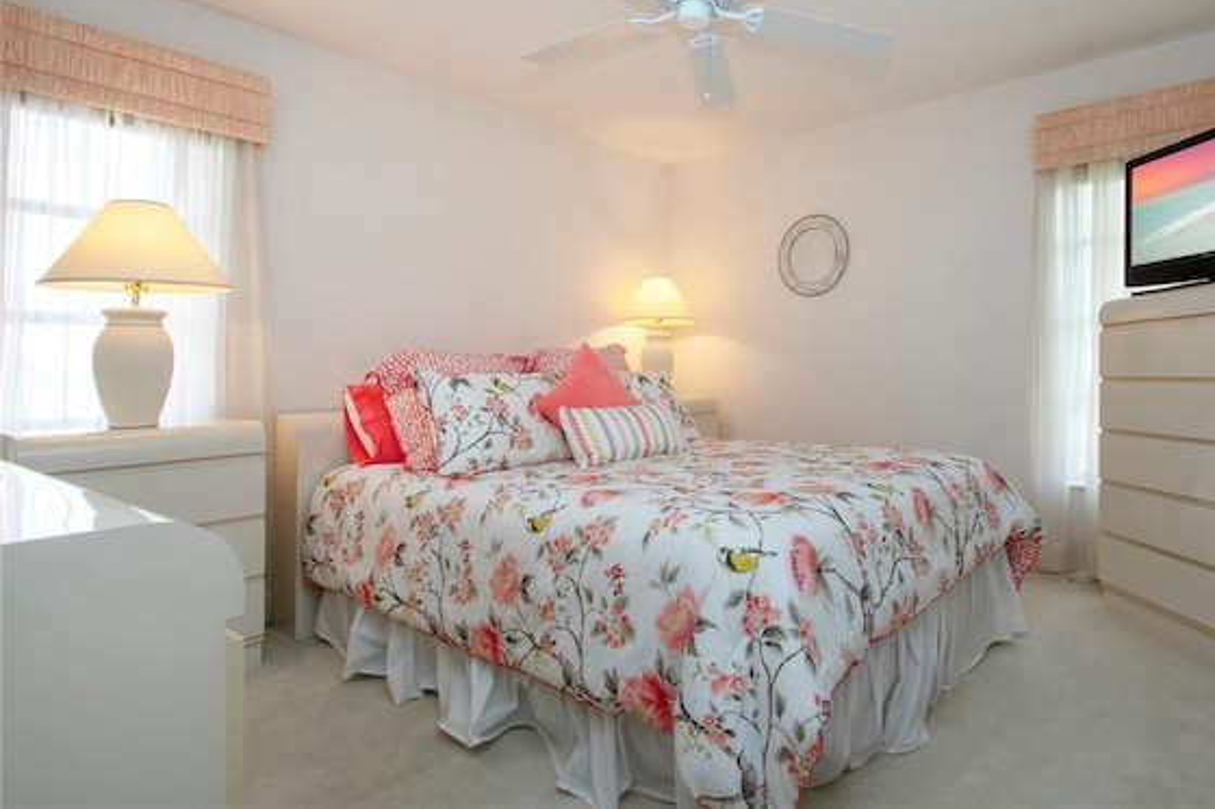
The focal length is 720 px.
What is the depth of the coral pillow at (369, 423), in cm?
271.7
